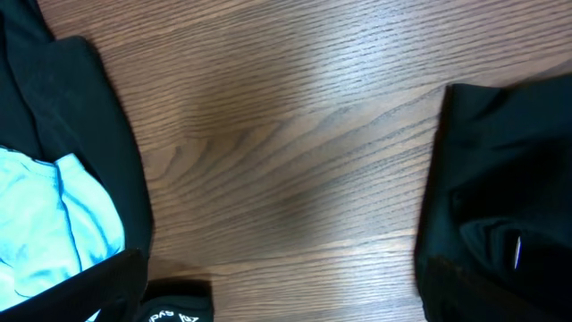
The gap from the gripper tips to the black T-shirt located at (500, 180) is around 221 mm.
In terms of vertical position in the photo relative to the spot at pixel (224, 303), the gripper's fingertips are further up.
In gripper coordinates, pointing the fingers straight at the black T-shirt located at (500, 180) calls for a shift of 173 mm to the right and 43 mm down.
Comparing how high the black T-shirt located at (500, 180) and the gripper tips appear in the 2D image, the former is higher.
